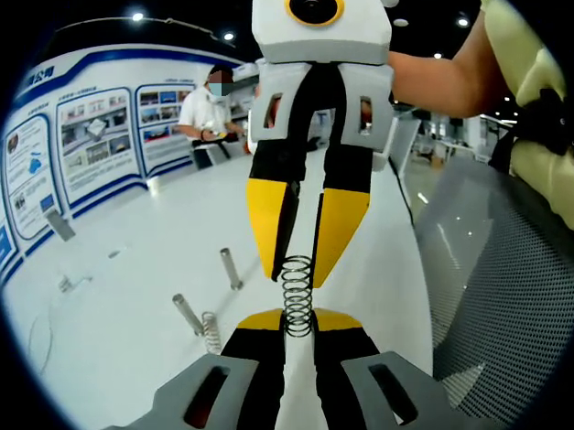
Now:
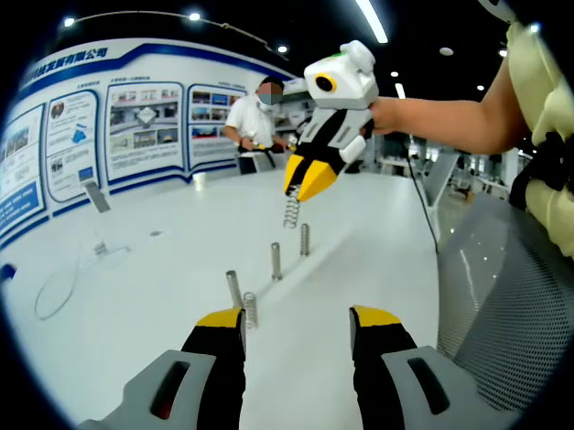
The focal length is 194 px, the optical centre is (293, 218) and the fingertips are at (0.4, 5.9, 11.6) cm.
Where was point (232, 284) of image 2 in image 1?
[184, 309]
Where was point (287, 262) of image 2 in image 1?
[245, 264]
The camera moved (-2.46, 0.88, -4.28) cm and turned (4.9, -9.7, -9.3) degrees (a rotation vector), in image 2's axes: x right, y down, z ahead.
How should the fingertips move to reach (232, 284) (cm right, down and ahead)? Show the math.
In image 1: (184, 309)
Lens distortion: too large to triangulate
Depth ≈ 19.7 cm
Right of the camera ≈ -6.7 cm
Down from the camera ≈ 7.4 cm
From the fingertips = (right, down, depth) - fingertips = (-6.7, 7.4, 19.7) - (0.4, 5.9, 11.6) = (-7.1, 1.5, 8.1) cm
If I closed now, would that point be between the fingertips? no
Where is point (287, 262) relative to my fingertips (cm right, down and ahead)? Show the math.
In image 1: (245, 264)
Lens distortion: too large to triangulate
Depth ≈ 32.3 cm
Right of the camera ≈ -1.2 cm
Down from the camera ≈ 7.5 cm
From the fingertips = (right, down, depth) - fingertips = (-1.2, 7.5, 32.3) - (0.4, 5.9, 11.6) = (-1.6, 1.6, 20.7) cm
If I closed now, would that point be between the fingertips? no
